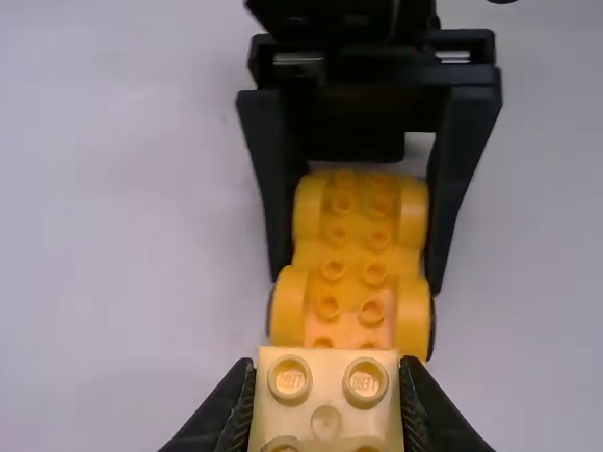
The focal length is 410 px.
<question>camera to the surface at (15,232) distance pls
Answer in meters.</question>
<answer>0.217 m</answer>
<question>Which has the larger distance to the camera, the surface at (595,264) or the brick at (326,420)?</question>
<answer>the surface at (595,264)</answer>
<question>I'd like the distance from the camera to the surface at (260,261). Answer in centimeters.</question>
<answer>19.6 cm</answer>
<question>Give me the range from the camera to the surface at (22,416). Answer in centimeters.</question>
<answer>15.9 cm</answer>
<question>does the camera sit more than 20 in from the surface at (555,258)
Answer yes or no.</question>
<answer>no</answer>
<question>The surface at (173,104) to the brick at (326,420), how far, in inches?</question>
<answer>9.8 in</answer>
